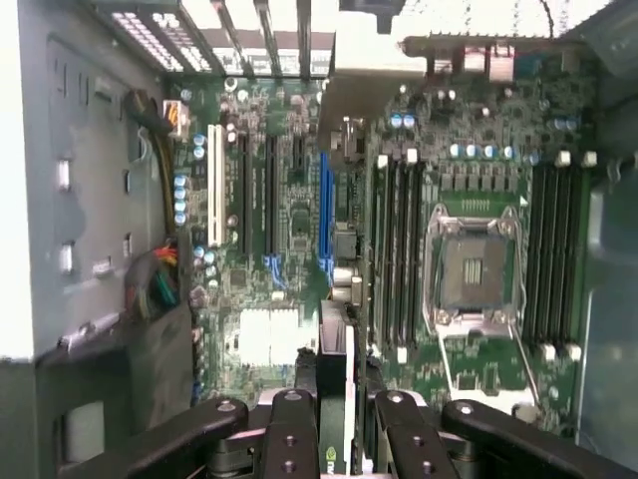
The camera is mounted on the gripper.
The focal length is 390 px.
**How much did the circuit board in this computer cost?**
The photo can't tell me what the board cost.

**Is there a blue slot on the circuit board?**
Yes, there is.

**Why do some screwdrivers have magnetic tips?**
A magnetic tip holds steel screws in place so they are less likely to drop while being positioned.

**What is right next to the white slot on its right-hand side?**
A black slot.

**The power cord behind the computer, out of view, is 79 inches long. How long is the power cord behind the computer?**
79 inches.

**In this picture, how far from the camera is the CPU socket at (x=477, y=265)? Use centimeters. A rough figure will do. Say it as you would aloud.**
Thirty-one centimetres

**Not the pixel distance, the real one: how far is the motherboard at (x=289, y=199) from the CPU socket at (x=477, y=265)? Use centimeters. A rough figure will do. Say it as you would aloud.**
Fifteen centimetres

**Taking 20 centimetres as the threshold, is the motherboard at (x=289, y=199) beyond it from the camera? True or false?**
True

